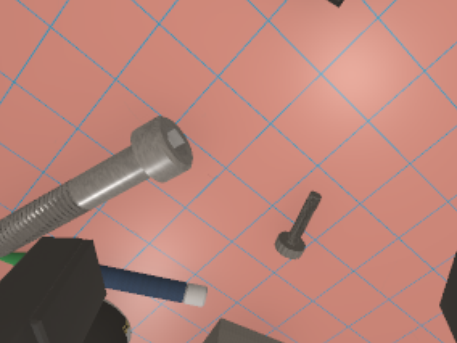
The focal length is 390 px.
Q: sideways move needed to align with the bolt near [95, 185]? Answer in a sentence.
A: Centering the tool tip on the bolt near [95, 185] calls for a sideways translation of 7.3 centimetres left.
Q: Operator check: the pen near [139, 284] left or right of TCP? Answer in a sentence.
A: For alignment with the pen near [139, 284], the direction of travel is left.
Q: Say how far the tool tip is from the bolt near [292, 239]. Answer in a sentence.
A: The bolt near [292, 239] is located 10.2 centimetres from the end effector's fingertips.
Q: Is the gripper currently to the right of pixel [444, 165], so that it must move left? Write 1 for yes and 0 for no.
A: 0
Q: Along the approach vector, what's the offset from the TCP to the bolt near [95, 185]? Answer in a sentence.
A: Moving straight along its axis, the tool tip reaches the level of the bolt near [95, 185] after 7.1 centimetres.
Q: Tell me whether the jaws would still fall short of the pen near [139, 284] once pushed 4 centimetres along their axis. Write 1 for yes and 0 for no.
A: 1
